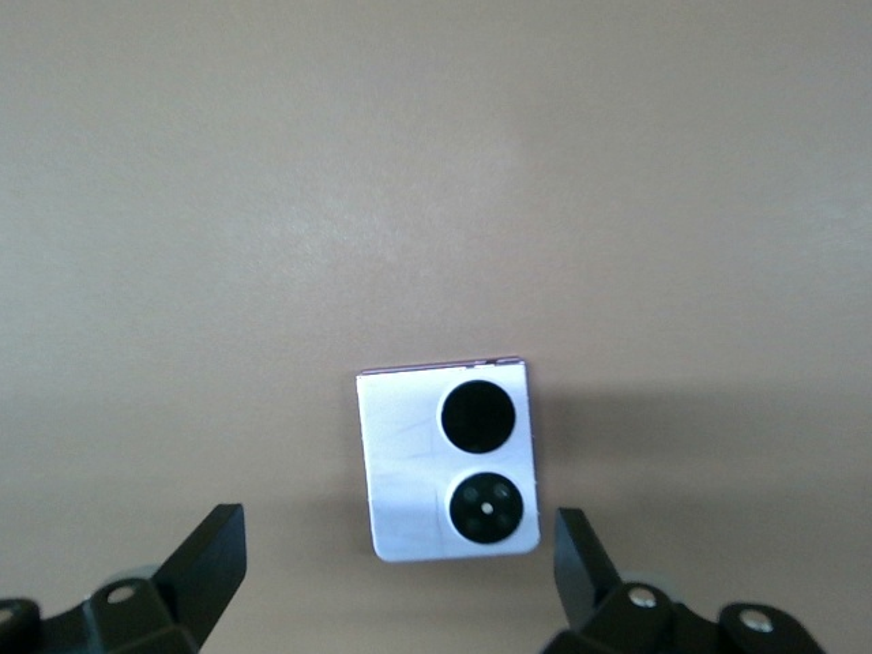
Input: How far is the lilac-white flip phone at [446, 459] from where the picture was taken?
(a) 11 centimeters
(b) 6 centimeters
(c) 22 centimeters
(d) 3 centimeters
Output: (c) 22 centimeters
Input: Say whether the arm needs to shift left or right to align with the lilac-white flip phone at [446, 459].
(a) right
(b) left
Output: (a) right
